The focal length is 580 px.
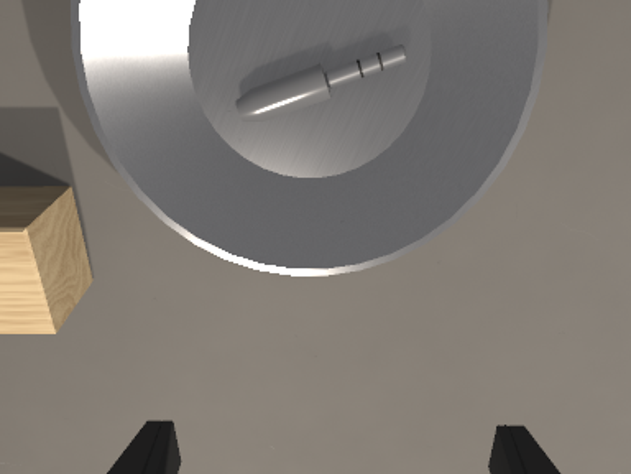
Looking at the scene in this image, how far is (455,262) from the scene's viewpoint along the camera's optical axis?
10.21 inches

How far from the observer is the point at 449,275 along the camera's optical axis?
10.33 inches

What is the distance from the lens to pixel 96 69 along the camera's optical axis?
205 millimetres

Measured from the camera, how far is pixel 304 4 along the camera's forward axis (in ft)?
0.697

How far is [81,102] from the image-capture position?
23.1 centimetres

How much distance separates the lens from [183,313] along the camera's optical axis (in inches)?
10.68

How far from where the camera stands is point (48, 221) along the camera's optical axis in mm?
222

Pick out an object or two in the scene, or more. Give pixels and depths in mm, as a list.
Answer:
- plate (283,9): 213 mm
- block (0,259): 209 mm

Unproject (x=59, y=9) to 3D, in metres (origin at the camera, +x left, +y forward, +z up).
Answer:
(0.093, 0.217, 0.082)

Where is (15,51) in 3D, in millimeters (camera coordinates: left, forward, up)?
(113, 223, 69)

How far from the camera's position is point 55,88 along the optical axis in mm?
229
